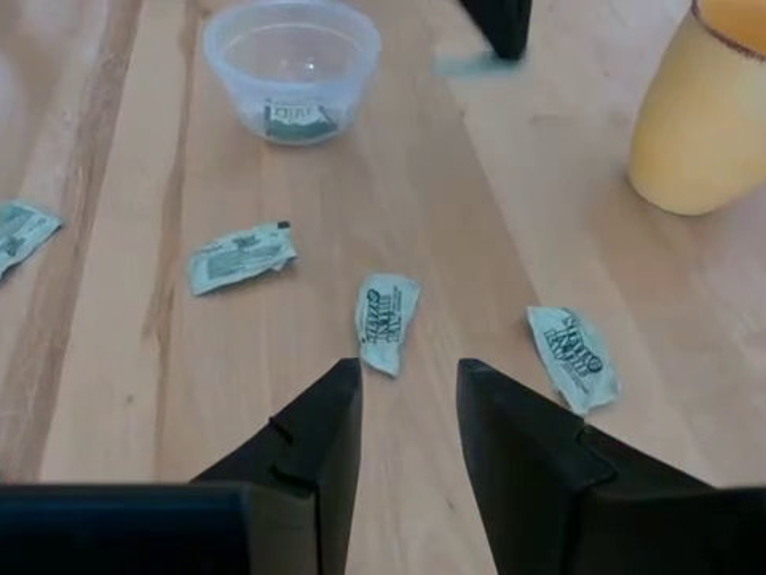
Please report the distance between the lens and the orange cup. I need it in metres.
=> 0.232 m.
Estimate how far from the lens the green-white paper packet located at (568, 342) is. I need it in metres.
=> 0.252 m.
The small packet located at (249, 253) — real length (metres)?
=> 0.055 m.
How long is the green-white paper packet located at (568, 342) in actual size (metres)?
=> 0.052 m.
